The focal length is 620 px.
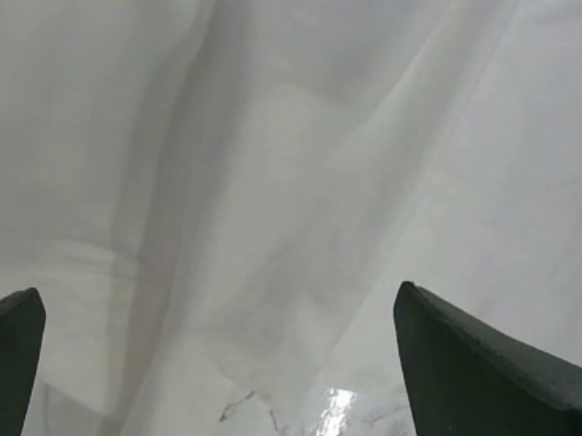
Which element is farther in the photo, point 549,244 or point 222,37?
point 549,244

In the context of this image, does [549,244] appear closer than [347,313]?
No

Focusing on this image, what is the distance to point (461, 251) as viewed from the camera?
307 mm

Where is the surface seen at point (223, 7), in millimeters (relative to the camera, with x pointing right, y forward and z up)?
(-26, 239, 82)

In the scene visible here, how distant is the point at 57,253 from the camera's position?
22.7 centimetres

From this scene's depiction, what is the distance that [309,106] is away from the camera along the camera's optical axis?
0.857 feet

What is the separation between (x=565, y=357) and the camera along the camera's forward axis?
34.9cm

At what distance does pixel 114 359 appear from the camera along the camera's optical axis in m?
0.242

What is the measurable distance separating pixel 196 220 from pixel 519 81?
16.9 centimetres

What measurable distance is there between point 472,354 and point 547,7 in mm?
250

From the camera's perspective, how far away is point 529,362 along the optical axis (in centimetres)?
10.1

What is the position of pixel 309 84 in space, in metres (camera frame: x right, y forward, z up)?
(0.007, 0.260, 0.055)

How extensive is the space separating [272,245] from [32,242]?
98 millimetres

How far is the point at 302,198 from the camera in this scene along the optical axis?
0.267 meters

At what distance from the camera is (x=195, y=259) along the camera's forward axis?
0.250 m

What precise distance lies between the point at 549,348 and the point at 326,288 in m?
0.143

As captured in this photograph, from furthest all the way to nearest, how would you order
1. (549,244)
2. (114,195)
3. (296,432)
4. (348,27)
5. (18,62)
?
(549,244)
(296,432)
(348,27)
(114,195)
(18,62)

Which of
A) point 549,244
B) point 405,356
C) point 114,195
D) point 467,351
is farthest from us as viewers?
point 549,244

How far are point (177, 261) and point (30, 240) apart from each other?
2.28 inches

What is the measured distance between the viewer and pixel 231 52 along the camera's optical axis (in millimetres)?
243

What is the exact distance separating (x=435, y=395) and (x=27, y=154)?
165mm

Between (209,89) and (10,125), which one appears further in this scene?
(209,89)

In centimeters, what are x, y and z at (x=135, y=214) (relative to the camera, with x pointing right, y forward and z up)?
(-6.1, 23.7, 0.2)
